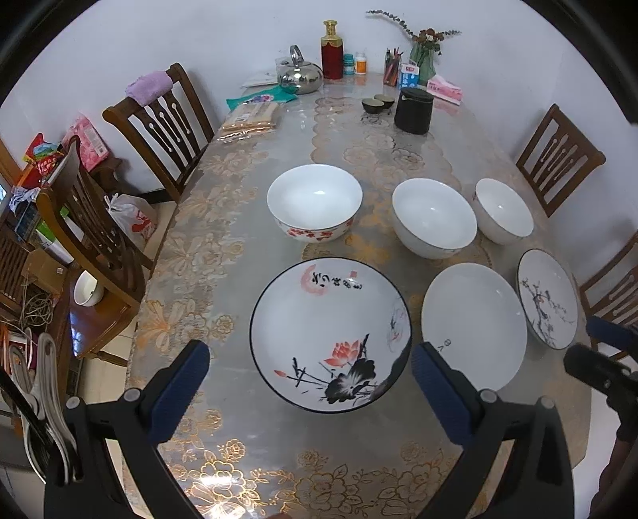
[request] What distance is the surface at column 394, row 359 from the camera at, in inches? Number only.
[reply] 9.7
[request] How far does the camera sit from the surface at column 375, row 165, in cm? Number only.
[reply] 42.9
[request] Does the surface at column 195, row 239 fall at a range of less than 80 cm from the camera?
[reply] yes
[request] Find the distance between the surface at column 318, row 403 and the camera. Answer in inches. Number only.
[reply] 9.0
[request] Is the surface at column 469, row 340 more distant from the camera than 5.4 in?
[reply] yes
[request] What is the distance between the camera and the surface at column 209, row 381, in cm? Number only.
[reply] 26.6
